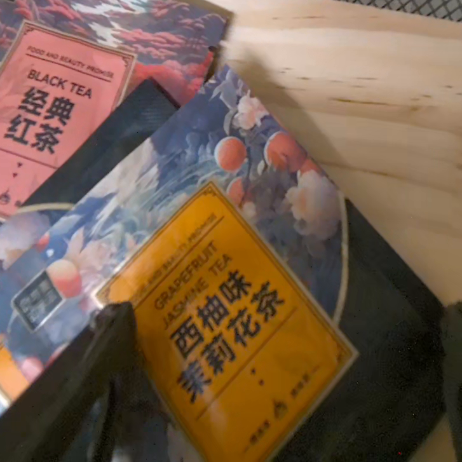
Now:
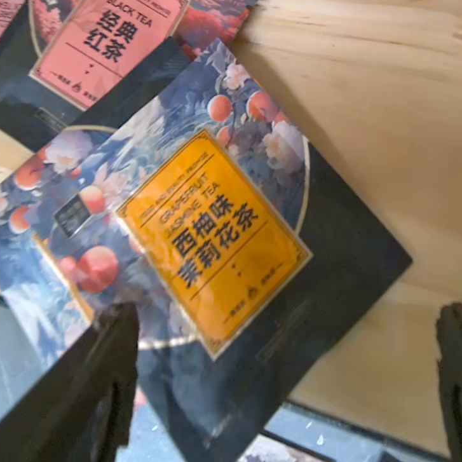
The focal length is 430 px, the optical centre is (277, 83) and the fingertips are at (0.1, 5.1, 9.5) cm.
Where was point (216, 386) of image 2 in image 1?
out of view
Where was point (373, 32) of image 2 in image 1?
[354, 156]
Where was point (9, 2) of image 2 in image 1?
out of view
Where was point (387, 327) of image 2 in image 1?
out of view
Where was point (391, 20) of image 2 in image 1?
[376, 140]
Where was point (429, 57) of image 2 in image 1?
[426, 196]
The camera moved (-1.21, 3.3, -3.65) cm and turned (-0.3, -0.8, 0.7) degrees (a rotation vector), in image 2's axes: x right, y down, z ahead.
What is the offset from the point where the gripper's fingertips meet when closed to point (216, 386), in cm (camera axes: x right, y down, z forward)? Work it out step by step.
Same point in image 1: out of view, so can't triangulate
Estimated depth ≈ 11.7 cm
Right of the camera ≈ -1.7 cm
Down from the camera ≈ 7.7 cm
From the fingertips = (right, down, depth) − fingertips = (-1.7, 7.7, 11.7) − (0.1, 5.1, 9.5) = (-1.8, 2.6, 2.2) cm
If I closed now, would that point be between the fingertips? no
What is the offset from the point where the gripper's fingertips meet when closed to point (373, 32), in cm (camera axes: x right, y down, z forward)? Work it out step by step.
Same point in image 1: (354, 156)
Lens distortion: small
Corrected for the turn = (354, 156) rotated by (0.3, 0.8, -0.7) degrees = (361, 153)
Disparity in y = 153 − 32 = 121 px
Pixels from centre = 153 − 83 = 70 px
Depth = (focal length × move down − pixels from centre × move ahead) ÷ disparity = (430 × 3.3 − 70 × (-3.65)) ÷ 121 = (1419 − (-255.5)) ÷ 121 = 1674.5 ÷ 121 = 13.8 cm
Right of the camera = (x − centre x) × depth ÷ focal length = (373 − 277) × 13.8 ÷ 430 = 3.1 cm
Down from the camera = (y − centre y) × depth ÷ focal length = (32 − 83) × 13.8 ÷ 430 = -1.6 cm
From the fingertips = (right, down, depth) − fingertips = (3.1, -1.6, 13.8) − (0.1, 5.1, 9.5) = (3.0, -6.7, 4.3) cm
If I closed now, would that point be between the fingertips? no
